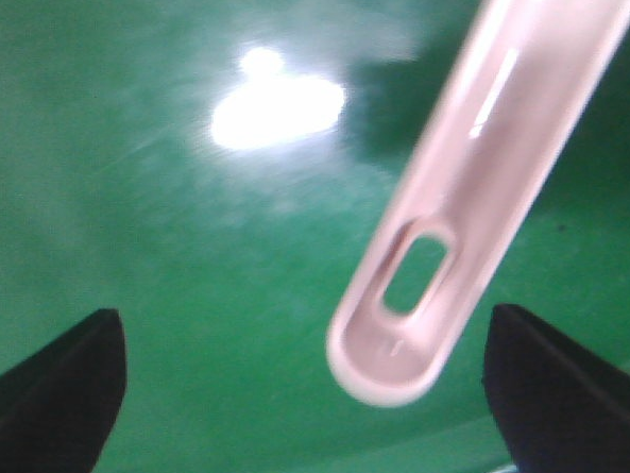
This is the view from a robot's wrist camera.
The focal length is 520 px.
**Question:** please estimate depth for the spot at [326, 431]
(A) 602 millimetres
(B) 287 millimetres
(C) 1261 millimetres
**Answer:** B

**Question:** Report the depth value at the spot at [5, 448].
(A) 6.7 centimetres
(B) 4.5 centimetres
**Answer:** A

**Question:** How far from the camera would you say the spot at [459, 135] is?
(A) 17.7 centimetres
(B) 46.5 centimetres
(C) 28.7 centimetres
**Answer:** A

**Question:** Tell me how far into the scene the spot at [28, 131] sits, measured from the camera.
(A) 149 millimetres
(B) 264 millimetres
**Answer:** B

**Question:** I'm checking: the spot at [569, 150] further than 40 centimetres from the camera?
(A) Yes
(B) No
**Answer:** B

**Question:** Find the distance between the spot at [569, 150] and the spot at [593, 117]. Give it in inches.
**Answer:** 0.5 inches

